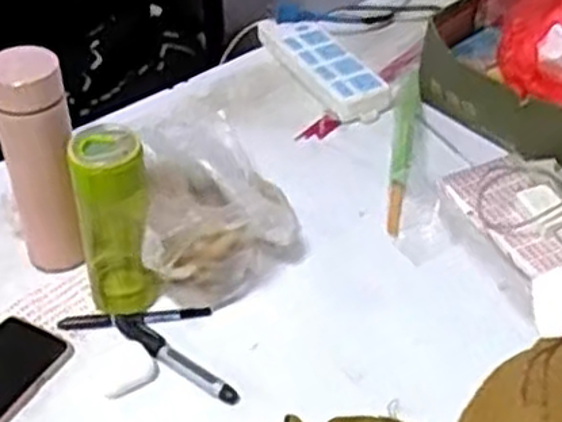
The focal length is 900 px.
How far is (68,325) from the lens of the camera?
2.928ft

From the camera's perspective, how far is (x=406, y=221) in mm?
1014

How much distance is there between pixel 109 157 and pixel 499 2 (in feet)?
2.09

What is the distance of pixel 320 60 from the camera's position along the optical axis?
1.23 meters

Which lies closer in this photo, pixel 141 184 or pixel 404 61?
pixel 141 184

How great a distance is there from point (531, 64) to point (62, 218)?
54.0 centimetres

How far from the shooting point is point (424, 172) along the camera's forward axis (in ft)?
3.53

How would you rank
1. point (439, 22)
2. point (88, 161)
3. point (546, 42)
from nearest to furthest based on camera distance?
point (88, 161)
point (546, 42)
point (439, 22)

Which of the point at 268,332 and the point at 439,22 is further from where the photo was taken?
the point at 439,22

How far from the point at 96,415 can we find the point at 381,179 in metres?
0.44

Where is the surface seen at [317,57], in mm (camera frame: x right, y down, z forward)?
(50, -212, 1236)

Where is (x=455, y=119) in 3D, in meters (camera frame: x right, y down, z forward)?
(0.222, -0.116, 1.136)

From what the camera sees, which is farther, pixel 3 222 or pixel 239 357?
pixel 3 222

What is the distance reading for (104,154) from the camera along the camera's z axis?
79.6cm

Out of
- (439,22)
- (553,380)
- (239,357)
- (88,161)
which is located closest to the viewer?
(553,380)

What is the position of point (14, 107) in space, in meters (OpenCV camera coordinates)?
(-0.238, -0.093, 0.816)

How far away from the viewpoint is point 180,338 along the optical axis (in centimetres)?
88.1

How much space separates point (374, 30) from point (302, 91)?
245mm

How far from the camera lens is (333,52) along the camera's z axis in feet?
4.07

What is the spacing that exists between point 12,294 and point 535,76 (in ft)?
1.98

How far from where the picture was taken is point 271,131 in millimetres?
1151

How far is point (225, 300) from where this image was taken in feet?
3.00

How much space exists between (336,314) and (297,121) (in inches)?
12.96
